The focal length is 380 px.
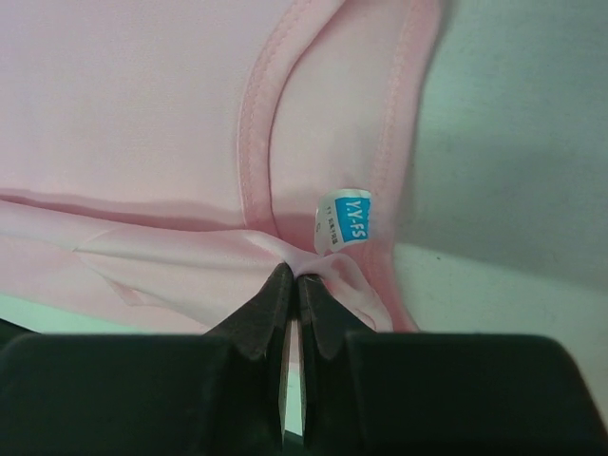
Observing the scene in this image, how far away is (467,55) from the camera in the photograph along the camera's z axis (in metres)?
0.120

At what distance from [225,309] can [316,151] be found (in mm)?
98

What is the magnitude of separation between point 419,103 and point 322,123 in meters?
0.037

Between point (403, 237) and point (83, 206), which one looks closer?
point (403, 237)

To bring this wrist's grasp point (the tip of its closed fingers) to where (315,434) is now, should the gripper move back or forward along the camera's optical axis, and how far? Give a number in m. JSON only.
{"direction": "back", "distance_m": 0.079}

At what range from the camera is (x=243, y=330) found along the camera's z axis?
8.2cm

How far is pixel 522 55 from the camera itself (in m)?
0.116

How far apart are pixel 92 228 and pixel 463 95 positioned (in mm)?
198

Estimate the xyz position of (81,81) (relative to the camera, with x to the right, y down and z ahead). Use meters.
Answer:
(-0.103, -0.068, 0.173)

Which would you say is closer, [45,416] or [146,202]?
[45,416]

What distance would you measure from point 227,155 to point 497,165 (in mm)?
110

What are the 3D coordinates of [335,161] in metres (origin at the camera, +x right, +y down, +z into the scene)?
(0.014, -0.027, 0.153)

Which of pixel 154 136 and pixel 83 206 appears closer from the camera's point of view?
pixel 154 136

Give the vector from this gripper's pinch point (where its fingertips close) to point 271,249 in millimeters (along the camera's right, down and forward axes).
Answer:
(-11, -9, 14)

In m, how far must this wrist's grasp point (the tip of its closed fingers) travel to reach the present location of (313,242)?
0.031

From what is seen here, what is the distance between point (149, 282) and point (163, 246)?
0.095 ft

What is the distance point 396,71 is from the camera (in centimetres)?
12.9

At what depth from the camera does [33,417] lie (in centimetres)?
2.9

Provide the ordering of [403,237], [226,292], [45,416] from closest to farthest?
1. [45,416]
2. [403,237]
3. [226,292]

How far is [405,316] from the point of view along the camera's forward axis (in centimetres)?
18.1

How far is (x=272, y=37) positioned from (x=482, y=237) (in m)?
0.112

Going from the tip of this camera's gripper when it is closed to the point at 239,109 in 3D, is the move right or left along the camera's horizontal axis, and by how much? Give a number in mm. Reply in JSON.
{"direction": "left", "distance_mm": 23}

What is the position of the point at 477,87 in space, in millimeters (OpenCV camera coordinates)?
(59, -46, 124)

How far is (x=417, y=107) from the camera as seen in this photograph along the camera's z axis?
134 mm

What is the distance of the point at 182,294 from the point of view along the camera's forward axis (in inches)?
8.03

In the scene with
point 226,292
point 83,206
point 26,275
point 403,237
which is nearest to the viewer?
point 403,237

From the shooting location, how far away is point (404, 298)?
179 mm
